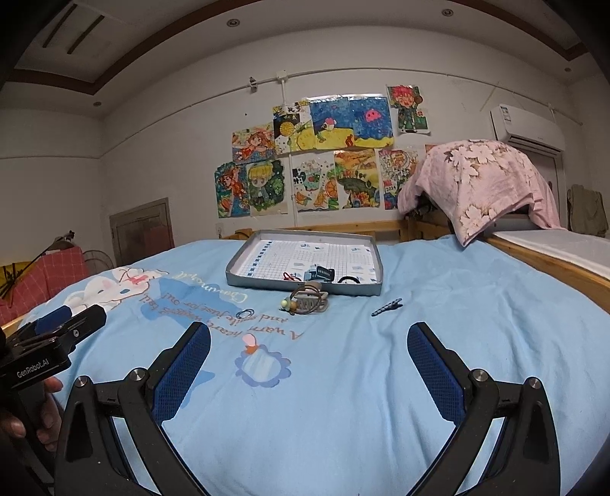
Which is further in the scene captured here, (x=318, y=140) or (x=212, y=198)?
(x=212, y=198)

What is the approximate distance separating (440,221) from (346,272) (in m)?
0.67

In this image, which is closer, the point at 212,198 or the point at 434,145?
the point at 434,145

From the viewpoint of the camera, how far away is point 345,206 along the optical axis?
4.621ft

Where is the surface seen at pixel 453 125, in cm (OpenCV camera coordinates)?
(98.0, -88.3, 115.6)

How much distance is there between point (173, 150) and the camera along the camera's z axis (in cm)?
150.8

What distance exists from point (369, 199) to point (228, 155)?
0.99 metres

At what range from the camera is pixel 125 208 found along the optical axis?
171.5 centimetres

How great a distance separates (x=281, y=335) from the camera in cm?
32.4

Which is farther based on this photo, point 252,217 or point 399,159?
point 252,217

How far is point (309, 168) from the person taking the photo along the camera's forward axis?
1.39 meters

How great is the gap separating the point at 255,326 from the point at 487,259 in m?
0.52

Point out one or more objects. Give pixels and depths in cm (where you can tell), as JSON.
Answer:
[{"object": "black ring", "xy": [349, 281]}, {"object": "grey tray", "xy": [243, 281], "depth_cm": 50.8}, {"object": "black hair tie", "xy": [244, 313]}, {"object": "red trinket", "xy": [288, 275]}, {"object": "green bead", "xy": [284, 304], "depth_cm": 41.3}, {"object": "dark hairpin", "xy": [387, 306], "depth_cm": 37.2}]

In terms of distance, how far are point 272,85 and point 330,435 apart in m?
1.77

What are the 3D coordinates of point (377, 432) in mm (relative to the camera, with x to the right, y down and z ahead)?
(60, 149, 153)

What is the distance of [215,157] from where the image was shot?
1469 mm

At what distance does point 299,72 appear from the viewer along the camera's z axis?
1239 mm

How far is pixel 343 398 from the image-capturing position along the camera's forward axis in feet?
0.64
